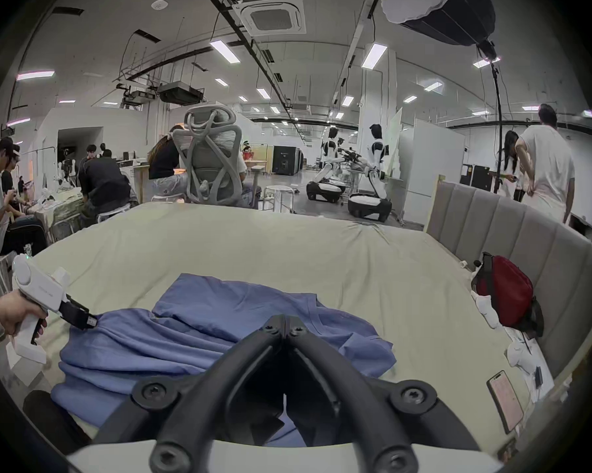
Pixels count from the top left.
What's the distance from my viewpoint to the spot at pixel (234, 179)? From the lens, the spot at pixel (234, 179) is about 1.25 metres away.
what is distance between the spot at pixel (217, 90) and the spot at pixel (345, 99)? The spot at pixel (217, 90) and the spot at pixel (345, 99) are 4.92 metres apart.
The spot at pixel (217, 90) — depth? The camera depth at the spot at pixel (217, 90) is 5.40 metres.
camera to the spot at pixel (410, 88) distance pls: Relative to the camera, the spot at pixel (410, 88) sits at a depth of 4.41 metres.
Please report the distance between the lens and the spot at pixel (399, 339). In this image, the depth of the spot at pixel (399, 339) is roughly 0.32 metres.
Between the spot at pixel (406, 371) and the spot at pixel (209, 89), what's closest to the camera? The spot at pixel (406, 371) and the spot at pixel (209, 89) differ in depth, and the closer of them is the spot at pixel (406, 371).
